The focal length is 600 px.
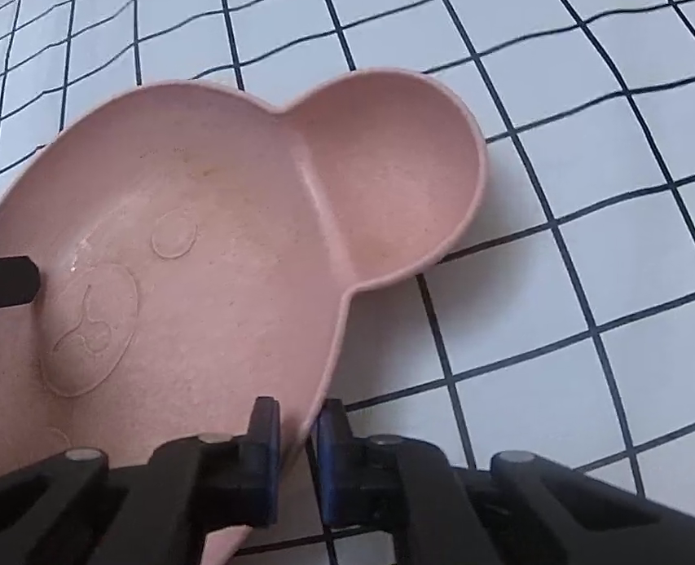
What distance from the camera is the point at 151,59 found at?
0.845ft

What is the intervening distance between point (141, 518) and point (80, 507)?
1.2 cm

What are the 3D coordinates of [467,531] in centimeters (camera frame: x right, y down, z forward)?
(1.5, 3.1, 7.0)

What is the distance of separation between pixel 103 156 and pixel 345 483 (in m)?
0.152

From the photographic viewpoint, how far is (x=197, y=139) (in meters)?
0.187

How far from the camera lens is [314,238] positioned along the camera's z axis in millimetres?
168

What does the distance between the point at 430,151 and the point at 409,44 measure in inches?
3.37

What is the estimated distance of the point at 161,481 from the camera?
0.081 m

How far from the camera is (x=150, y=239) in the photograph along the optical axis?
19.0cm

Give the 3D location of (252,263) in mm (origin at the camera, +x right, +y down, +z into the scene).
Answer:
(-28, -5, 175)

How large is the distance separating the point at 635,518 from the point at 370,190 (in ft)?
0.382

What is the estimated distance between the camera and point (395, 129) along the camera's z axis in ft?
0.548

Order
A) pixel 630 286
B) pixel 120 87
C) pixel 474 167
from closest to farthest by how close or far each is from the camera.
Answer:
pixel 474 167, pixel 630 286, pixel 120 87

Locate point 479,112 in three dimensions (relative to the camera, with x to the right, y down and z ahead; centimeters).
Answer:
(4.8, -6.0, 20.8)

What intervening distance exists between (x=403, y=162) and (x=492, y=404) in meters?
0.075

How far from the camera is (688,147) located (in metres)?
0.184

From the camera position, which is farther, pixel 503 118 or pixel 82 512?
pixel 503 118

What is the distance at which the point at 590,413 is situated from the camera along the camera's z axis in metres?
0.165

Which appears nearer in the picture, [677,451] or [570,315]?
[677,451]

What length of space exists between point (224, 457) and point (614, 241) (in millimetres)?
141

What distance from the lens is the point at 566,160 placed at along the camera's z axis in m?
0.194

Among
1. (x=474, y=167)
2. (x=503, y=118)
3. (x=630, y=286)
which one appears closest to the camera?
(x=474, y=167)

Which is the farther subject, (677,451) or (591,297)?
(591,297)
